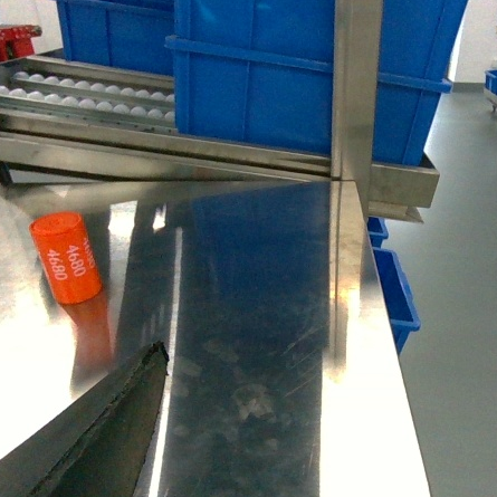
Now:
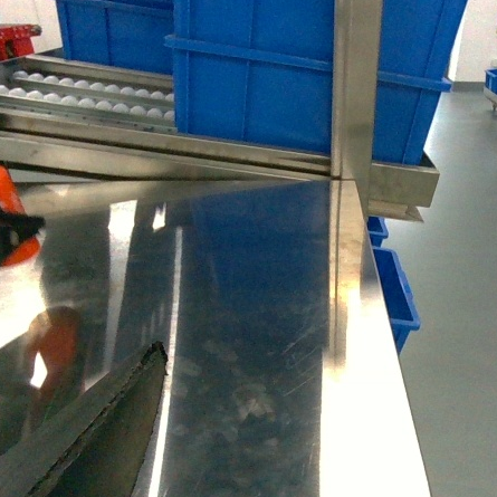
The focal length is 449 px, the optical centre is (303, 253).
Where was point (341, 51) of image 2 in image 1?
[341, 53]
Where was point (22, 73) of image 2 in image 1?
[23, 73]
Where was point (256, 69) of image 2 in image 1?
[256, 70]
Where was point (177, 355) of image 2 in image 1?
[177, 356]
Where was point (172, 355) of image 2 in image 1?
[173, 356]
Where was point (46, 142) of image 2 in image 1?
[47, 143]
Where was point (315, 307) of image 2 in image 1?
[315, 308]
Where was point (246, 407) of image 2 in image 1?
[246, 407]
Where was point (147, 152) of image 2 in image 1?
[148, 153]
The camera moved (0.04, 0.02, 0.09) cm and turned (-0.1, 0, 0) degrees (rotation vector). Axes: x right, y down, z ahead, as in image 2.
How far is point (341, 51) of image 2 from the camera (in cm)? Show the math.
In image 1: (341, 53)
Lens distortion: small
Without the rotation = (341, 53) rotated by (0.1, 0, 0) degrees = (341, 52)
Shift in y = 52 - 51 = 1 px, too small to triangulate
Estimated depth ~ 64.8 cm
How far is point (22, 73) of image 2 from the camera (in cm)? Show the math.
In image 1: (23, 73)
Lens distortion: small
Without the rotation = (23, 73) rotated by (0.1, 0, 0) degrees = (23, 72)
Shift in x = 23 - 22 = 1 px, too small to triangulate
Estimated depth ~ 108.6 cm
